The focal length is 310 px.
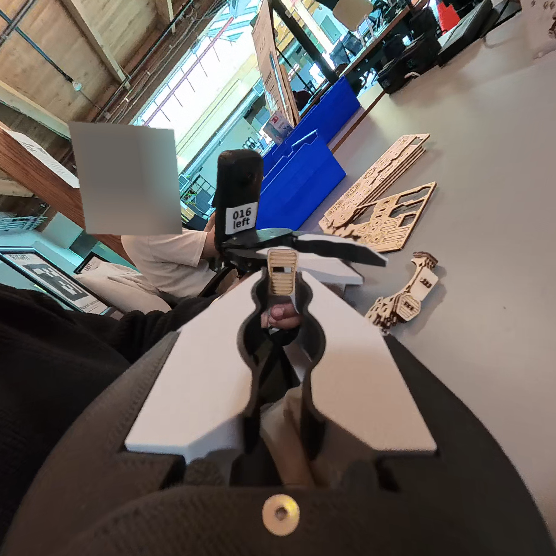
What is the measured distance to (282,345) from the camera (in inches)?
13.57

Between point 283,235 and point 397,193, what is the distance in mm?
175

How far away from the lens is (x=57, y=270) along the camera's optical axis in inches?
39.19

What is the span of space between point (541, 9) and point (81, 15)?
488.1 cm

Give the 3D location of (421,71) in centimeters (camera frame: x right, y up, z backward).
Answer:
(31.9, 44.9, -71.8)

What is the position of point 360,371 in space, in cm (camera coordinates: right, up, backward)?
(2.2, -2.5, -7.9)

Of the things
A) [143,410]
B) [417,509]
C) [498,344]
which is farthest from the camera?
[498,344]

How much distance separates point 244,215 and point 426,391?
0.939 feet

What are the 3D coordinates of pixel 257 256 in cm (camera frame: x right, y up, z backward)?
(-1.7, 1.6, -27.2)

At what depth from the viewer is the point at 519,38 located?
429 millimetres

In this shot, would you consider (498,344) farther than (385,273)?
No

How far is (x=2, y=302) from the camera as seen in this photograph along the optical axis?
0.32 m

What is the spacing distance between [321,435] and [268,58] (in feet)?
5.06

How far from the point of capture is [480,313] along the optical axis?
7.39 inches

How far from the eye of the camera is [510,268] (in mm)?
194

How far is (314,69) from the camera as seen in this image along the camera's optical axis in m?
5.08

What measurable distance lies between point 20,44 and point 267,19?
13.108ft

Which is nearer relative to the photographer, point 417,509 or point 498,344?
point 417,509

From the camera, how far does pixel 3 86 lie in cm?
347.6

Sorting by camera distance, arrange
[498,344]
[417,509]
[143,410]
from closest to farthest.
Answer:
[417,509] → [143,410] → [498,344]

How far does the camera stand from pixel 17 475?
0.678 ft
